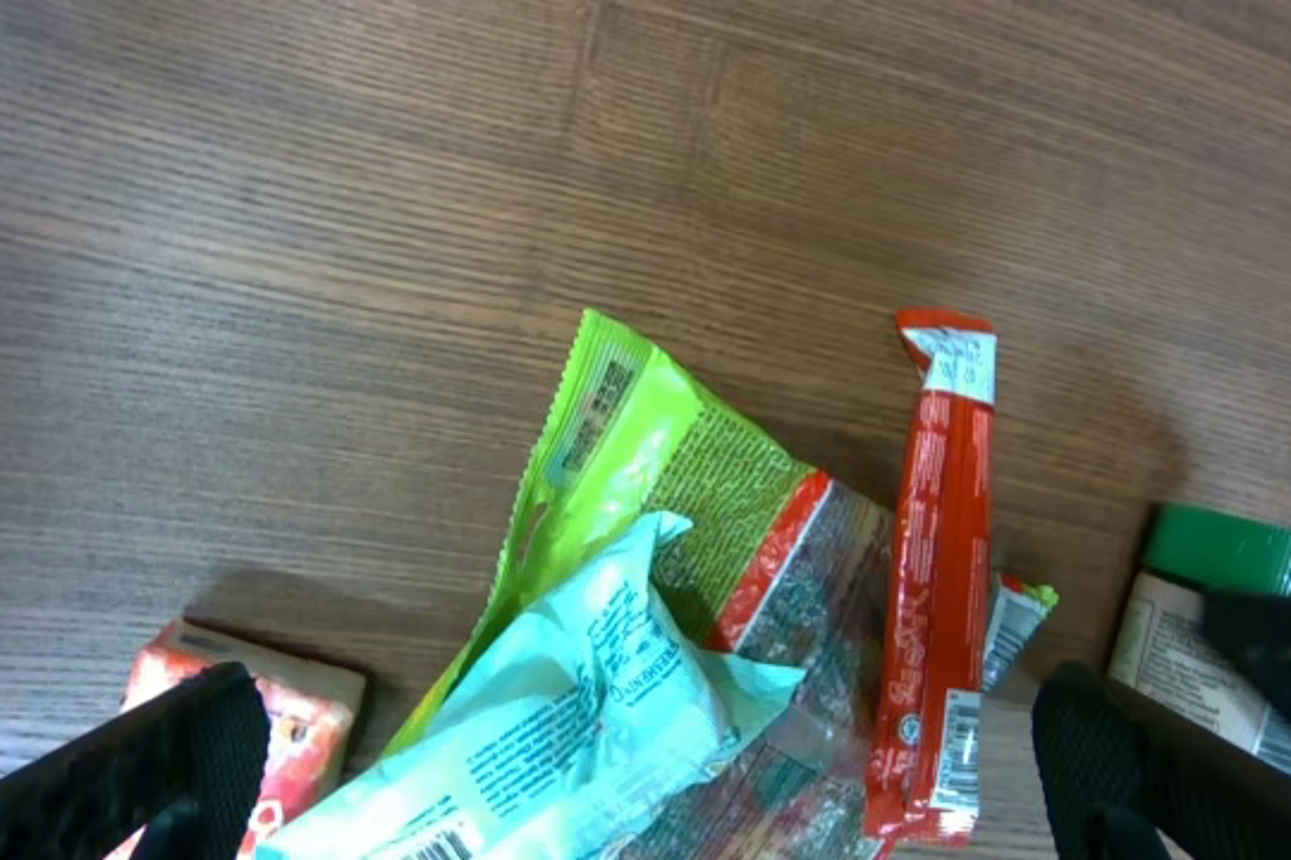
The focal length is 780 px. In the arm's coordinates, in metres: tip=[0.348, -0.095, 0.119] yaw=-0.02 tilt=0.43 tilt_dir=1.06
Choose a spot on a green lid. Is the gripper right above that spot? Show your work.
Green lid: pixel (1222, 550)
Going straight down, the gripper lands at: (558, 521)
Offset right in the image: about 0.188 m
Offset up in the image: about -0.008 m
Image right, in the arm's axes = (cos(yaw), sin(yaw)) = (cos(-0.02), sin(-0.02)) = (1.000, -0.020)
Image up, in the arm's axes = (-sin(yaw), cos(yaw)) = (0.020, 1.000)
Move = offset right * image right + offset up * image up = 0.188 * (1.000, -0.020) + (-0.008) * (0.020, 1.000) = (0.188, -0.012) m
Goal = tip + move = (0.348, -0.095) + (0.188, -0.012) = (0.536, -0.107) m
Length of the move = sqrt(0.188^2 + (-0.012)^2) = 0.188 m
Lined up (within 0.02 m)? 0.188 >= 0.02, so no
